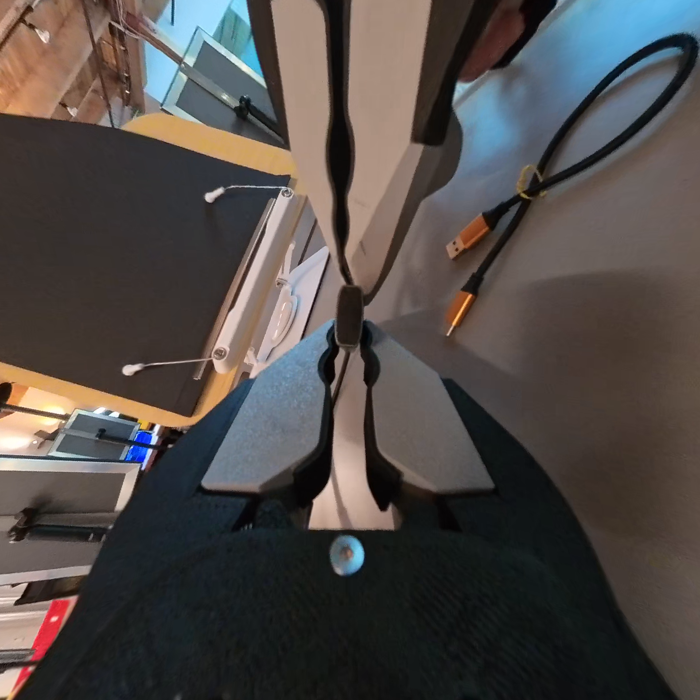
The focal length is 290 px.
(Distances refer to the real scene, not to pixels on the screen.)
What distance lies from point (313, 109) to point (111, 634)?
13.6 centimetres

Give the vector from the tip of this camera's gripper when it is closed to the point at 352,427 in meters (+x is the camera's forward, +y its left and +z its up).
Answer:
(0.073, -0.002, -0.074)

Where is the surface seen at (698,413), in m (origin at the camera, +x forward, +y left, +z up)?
(0.090, -0.106, -0.019)

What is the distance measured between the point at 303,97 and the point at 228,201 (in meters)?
0.278

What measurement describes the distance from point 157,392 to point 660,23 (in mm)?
414

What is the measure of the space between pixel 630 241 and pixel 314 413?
0.145 m

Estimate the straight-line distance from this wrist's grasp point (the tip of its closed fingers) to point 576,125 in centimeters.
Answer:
16.7

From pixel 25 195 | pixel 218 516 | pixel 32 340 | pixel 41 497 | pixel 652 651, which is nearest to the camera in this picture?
pixel 218 516

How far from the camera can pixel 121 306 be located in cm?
29.6

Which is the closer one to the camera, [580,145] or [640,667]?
[640,667]

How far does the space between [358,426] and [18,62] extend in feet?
19.742

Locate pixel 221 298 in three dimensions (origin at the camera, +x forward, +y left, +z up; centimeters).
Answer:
(30.4, 13.3, 5.3)

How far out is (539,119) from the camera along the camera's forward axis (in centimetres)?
18.7

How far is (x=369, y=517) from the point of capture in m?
0.179

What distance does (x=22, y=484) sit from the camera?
0.544 m

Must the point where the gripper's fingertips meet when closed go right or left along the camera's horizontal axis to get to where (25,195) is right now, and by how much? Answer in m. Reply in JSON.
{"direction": "left", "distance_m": 0.368}

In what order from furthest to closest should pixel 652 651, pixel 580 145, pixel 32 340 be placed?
pixel 32 340, pixel 580 145, pixel 652 651

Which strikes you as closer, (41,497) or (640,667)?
(640,667)

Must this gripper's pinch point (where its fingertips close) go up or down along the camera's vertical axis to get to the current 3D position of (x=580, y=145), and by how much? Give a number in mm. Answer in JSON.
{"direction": "up", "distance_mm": 94}

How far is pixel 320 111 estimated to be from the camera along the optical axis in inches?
3.82

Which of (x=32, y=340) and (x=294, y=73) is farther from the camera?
(x=32, y=340)

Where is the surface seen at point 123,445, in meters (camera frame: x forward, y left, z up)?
(1.612, 1.244, -0.525)

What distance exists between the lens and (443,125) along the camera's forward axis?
0.083 m

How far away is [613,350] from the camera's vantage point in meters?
0.112

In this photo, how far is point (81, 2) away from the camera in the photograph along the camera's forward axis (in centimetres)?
376.5

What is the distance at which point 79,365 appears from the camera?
0.279 m
